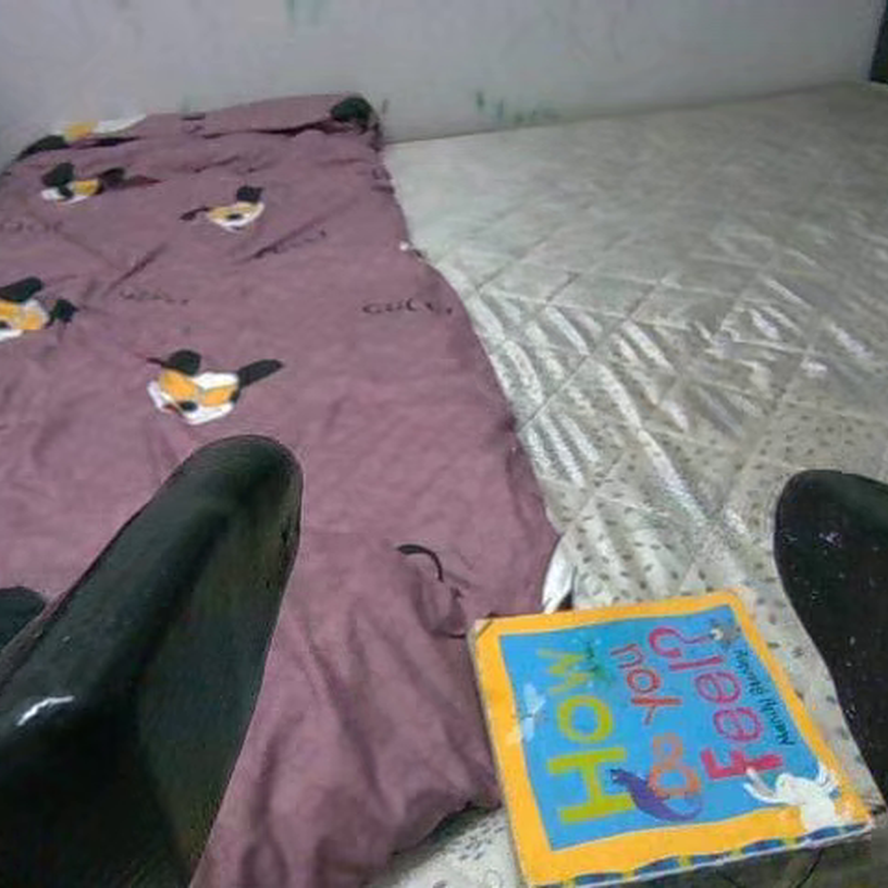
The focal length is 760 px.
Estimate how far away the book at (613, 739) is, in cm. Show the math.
Physical size ≈ 18.7 cm
Edges: (496, 763), (801, 703)
Size in pixels = √((801 - 496)² + (763 - 703)²) = 311 px
Distance = focal length · physical size / size in pixels = 760 · 18.7 / 311 = 45.7 cm
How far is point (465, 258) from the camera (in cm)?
100.0
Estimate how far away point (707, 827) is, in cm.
38.6
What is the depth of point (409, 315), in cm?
82.3
